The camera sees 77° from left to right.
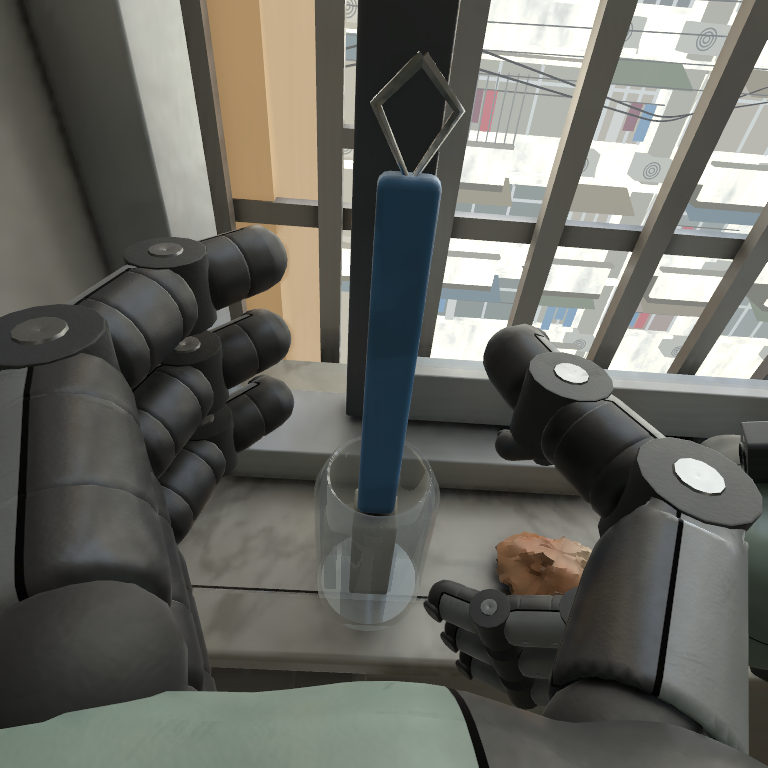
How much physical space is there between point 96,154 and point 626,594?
0.278 m

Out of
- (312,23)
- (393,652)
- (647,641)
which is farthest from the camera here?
(312,23)

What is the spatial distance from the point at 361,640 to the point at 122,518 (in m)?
0.298

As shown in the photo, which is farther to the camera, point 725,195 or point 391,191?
point 725,195

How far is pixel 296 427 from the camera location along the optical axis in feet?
1.295

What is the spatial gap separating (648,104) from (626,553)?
12908 mm

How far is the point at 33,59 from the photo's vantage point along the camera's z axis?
205mm

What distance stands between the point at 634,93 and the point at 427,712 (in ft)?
43.942

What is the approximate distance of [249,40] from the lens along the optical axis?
383mm

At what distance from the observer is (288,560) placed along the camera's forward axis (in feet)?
1.128

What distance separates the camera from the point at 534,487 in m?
0.399

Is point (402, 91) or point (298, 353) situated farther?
point (298, 353)

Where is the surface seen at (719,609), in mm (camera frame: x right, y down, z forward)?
(47, 31, 67)

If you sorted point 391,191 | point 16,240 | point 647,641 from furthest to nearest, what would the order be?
point 16,240, point 391,191, point 647,641

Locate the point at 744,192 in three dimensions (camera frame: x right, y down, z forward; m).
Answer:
(8.029, -4.265, 10.694)

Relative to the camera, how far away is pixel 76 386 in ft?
0.204

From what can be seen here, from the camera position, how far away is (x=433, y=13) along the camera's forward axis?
22.8 cm

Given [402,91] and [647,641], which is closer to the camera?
[647,641]

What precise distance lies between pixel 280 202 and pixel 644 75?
1202.6cm

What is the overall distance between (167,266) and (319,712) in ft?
0.273

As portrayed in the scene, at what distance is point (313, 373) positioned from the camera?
50.3cm

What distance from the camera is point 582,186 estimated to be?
1134.4 cm

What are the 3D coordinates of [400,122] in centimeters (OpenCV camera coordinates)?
(0.9, -14.1, 25.9)
